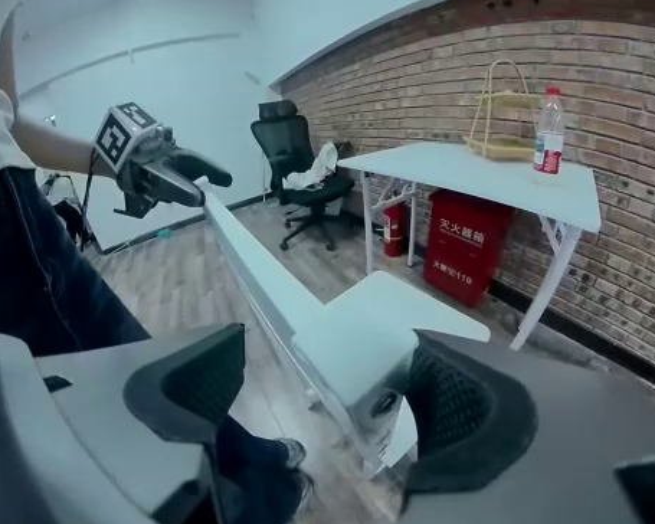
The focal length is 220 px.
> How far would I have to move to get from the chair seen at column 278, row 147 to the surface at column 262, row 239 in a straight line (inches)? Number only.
31.8
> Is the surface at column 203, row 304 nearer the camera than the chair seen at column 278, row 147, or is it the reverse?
surface at column 203, row 304
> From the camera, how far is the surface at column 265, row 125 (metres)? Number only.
1.453
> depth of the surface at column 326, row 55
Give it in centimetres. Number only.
123.3
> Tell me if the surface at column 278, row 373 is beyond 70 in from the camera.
No
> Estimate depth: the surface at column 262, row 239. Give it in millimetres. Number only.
1887
